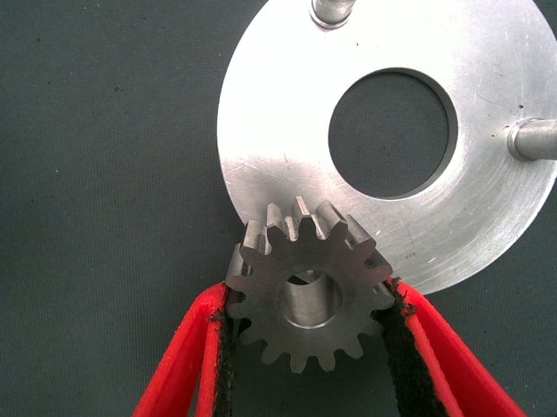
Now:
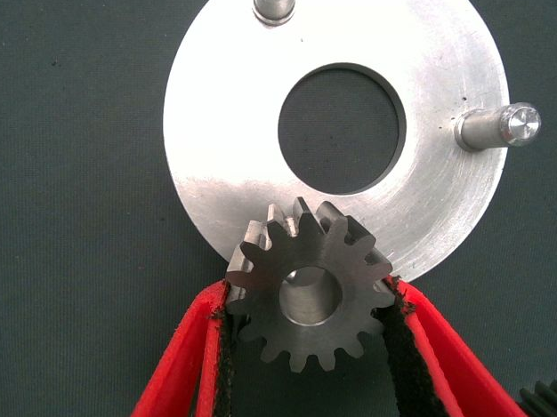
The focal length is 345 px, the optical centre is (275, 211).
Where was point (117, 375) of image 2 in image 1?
hidden
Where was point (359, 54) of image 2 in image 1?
[416, 60]
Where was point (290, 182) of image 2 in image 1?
[337, 185]
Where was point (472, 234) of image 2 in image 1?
[517, 242]
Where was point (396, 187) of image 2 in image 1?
[443, 193]
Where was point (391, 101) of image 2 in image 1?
[443, 108]
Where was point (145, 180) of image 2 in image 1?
[197, 178]
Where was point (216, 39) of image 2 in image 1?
[272, 42]
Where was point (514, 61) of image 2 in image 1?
out of view
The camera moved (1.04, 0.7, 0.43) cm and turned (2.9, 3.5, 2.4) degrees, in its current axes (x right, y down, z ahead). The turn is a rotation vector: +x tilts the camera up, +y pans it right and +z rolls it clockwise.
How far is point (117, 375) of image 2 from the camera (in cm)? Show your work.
Same point in image 1: hidden, so can't triangulate
Estimated depth ≈ 14.6 cm
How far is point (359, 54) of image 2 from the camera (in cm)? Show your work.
Same point in image 1: (416, 60)
Lens distortion: small
Corrected for the turn = (416, 60) rotated by (-2.9, -3.5, -2.4) degrees = (384, 78)
Disparity in x = 384 - 359 = 25 px
Pixels from centre = 384 - 275 = 109 px
Depth = (focal length × move right - pixels from centre × move ahead) / disparity = (345 × 1.04 - 109 × 0.43) / 25 = (358.8 - 46.87) / 25 = 311.93 / 25 = 12.5 cm
